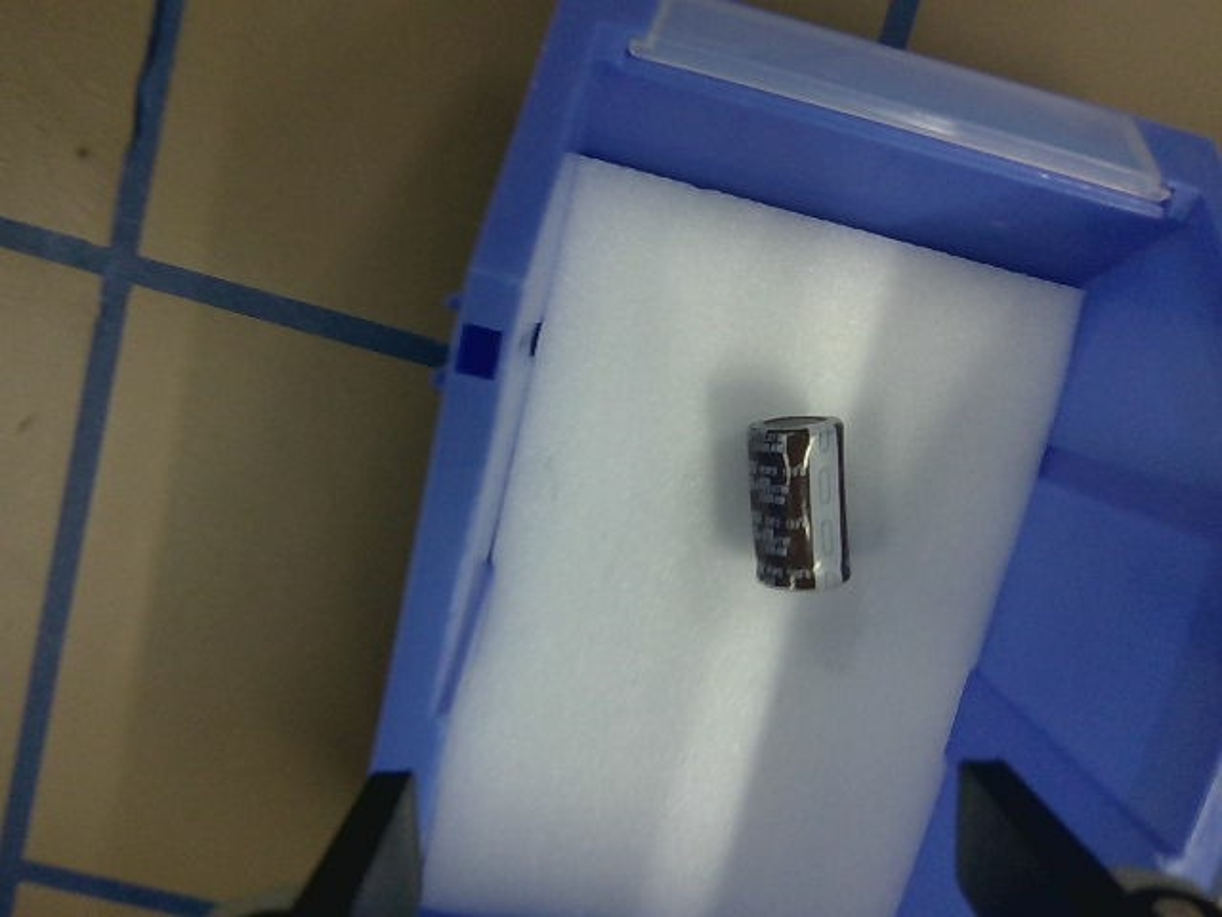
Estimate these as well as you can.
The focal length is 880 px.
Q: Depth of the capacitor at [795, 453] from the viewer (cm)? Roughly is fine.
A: Around 28 cm.
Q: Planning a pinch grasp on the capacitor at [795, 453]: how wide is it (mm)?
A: 30 mm wide.
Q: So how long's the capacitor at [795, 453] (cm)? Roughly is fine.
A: I'd say 6 cm.
